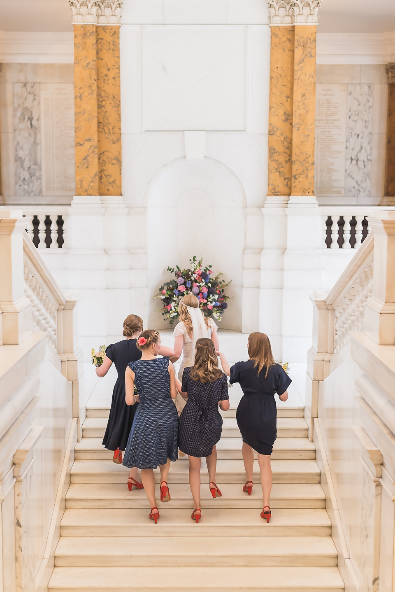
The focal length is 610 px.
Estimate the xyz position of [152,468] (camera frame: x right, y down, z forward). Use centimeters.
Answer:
(-36, 141, 501)

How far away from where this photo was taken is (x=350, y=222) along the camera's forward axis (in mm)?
10820

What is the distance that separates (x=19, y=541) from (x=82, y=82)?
655 centimetres

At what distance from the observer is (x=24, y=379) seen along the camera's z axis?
410cm

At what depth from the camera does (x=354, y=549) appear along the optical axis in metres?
4.62

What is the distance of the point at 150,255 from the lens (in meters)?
9.39

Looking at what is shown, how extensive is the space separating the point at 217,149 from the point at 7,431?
6093 mm

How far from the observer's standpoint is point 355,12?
938cm

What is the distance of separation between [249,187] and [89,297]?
9.23 ft

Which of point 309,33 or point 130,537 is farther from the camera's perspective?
point 309,33

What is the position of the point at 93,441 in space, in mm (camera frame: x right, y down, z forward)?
(-1066, 1482, 6273)

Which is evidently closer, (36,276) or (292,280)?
(36,276)

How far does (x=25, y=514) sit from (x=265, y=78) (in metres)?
6.68

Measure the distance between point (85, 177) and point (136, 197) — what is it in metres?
0.78

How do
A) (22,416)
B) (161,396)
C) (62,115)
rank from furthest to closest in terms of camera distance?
(62,115), (161,396), (22,416)

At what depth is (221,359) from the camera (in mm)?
5344

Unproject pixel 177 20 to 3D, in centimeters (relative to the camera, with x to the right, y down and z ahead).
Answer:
(-27, -378, 844)

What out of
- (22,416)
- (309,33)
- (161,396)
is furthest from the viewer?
(309,33)

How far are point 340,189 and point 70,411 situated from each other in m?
6.77

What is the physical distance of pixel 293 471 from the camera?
5855 millimetres

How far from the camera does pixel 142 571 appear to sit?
4.99 m

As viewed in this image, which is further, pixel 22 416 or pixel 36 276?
pixel 36 276

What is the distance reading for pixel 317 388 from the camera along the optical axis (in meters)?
6.26
